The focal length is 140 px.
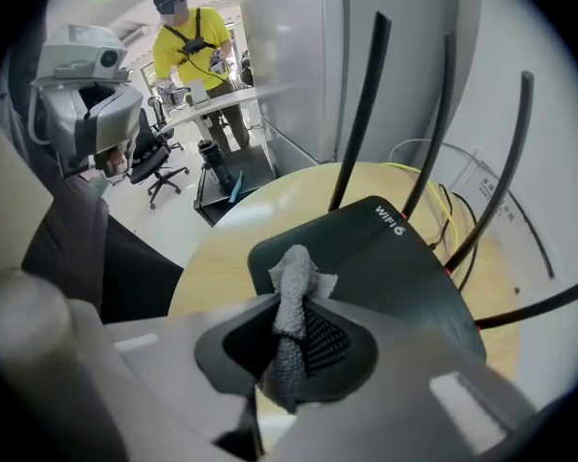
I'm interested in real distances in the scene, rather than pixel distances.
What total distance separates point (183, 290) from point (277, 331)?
0.156 metres

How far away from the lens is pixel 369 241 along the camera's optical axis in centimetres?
13.0

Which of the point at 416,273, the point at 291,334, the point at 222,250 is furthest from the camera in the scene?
the point at 222,250

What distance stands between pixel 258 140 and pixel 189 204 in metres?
1.380

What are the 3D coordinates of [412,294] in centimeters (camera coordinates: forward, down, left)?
(9.9, 5.7, -10.8)

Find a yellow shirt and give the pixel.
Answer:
[195, 58]

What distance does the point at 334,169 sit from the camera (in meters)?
0.256

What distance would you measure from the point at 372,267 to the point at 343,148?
0.314m

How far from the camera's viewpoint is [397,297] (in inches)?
3.98

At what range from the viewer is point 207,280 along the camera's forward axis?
16.8 centimetres

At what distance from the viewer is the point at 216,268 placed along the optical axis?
0.177m

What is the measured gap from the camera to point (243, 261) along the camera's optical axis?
0.587 feet

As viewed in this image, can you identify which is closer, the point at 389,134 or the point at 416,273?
the point at 416,273

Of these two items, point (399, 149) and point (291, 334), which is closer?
point (291, 334)

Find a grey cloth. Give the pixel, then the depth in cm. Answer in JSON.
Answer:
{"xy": [291, 287], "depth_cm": 10.1}

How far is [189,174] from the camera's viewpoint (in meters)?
1.600

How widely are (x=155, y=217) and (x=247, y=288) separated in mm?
1827

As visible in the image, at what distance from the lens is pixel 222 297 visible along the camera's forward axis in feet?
0.514

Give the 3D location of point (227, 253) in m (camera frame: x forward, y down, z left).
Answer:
(0.187, 0.030, 0.084)
